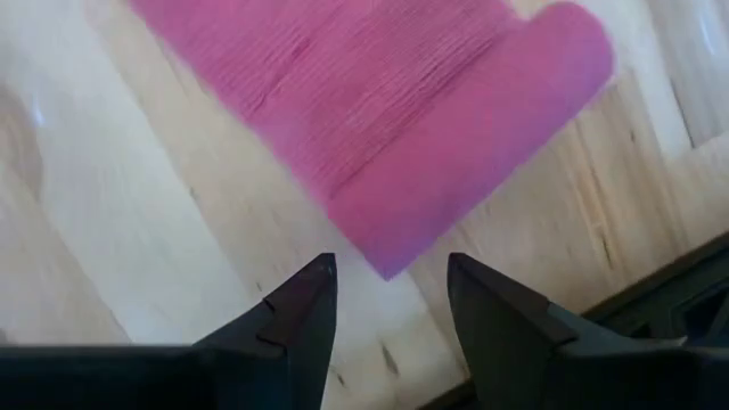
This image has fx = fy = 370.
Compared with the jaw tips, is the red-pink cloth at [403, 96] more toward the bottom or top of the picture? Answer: top
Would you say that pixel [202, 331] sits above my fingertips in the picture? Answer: no
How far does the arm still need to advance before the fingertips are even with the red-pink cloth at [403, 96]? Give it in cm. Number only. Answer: 4.0
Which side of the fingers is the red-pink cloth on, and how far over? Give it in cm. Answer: 0.4 to the right
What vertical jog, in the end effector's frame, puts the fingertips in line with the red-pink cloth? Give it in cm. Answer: 4.5 up
